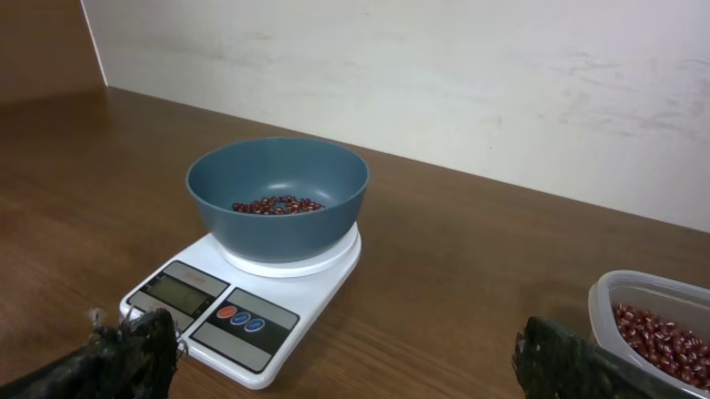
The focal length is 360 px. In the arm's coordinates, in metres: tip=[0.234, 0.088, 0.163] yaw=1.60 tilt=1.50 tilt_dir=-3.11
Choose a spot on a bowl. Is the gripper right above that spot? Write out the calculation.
Bowl: pixel (277, 166)
Where the gripper would land: below the picture
Gap right in the picture ≈ -0.083 m
Gap up in the picture ≈ 0.313 m
Picture right, in the arm's axes = (cos(yaw), sin(yaw)) = (cos(1.60), sin(1.60)) = (-0.029, 1.000)
Picture up, in the arm's axes = (-sin(yaw), cos(yaw)) = (-1.000, -0.029)
Move = gap right × picture right + gap up × picture up = -0.083 × (-0.029, 1.000) + 0.313 × (-1.000, -0.029) = (-0.311, -0.092) m
Target = tip + move = (0.234, 0.088) + (-0.311, -0.092) = (-0.077, -0.004) m
Distance to move = √((-0.311)² + (-0.092)²) = 0.324 m
Lined up (within 0.02 m)? 0.324 ≥ 0.02, so no
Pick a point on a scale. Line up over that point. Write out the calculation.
Scale: pixel (245, 305)
Where the gripper would land: below the picture
Gap right in the picture ≈ -0.082 m
Gap up in the picture ≈ 0.152 m
Picture right, in the arm's axes = (cos(yaw), sin(yaw)) = (cos(1.60), sin(1.60)) = (-0.029, 1.000)
Picture up, in the arm's axes = (-sin(yaw), cos(yaw)) = (-1.000, -0.029)
Move = gap right × picture right + gap up × picture up = -0.082 × (-0.029, 1.000) + 0.152 × (-1.000, -0.029) = (-0.150, -0.086) m
Target = tip + move = (0.234, 0.088) + (-0.150, -0.086) = (0.084, 0.002) m
Distance to move = √((-0.150)² + (-0.086)²) = 0.173 m
Lined up before moving (within 0.02 m)? 0.173 ≥ 0.02, so no
